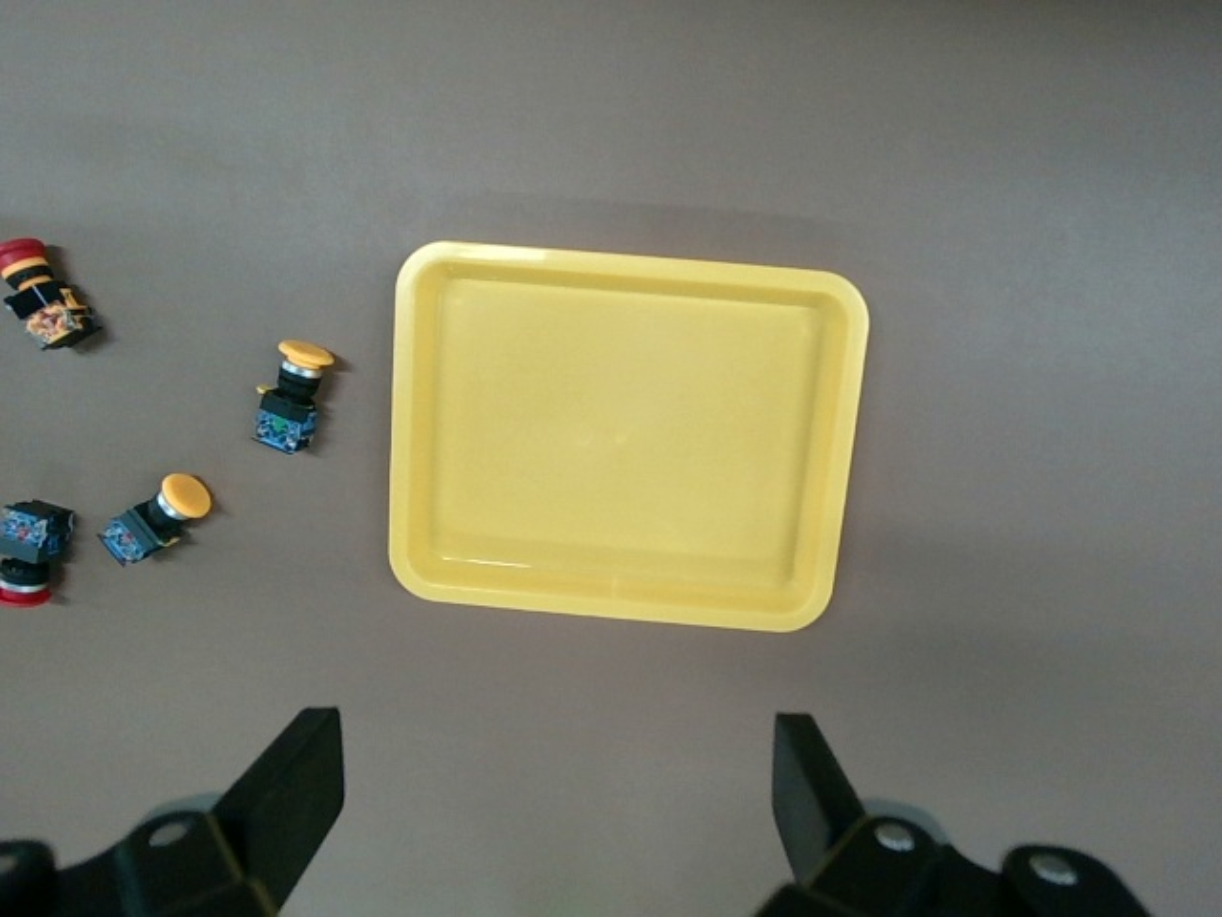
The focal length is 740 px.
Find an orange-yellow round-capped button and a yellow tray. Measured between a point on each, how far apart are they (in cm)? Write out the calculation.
Orange-yellow round-capped button: pixel (184, 491), depth ≈ 56.2 cm
Yellow tray: pixel (621, 438), depth ≈ 56.4 cm
Difference across the image ≈ 33.7 cm
Depth difference = 56.4 − 56.2 = 0.2 cm
Distance = √(difference across the image² + depth difference²) = √(33.7² + 0.2²) = 33.7 cm
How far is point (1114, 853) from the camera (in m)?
0.605
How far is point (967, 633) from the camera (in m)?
0.578
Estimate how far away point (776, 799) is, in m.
0.148
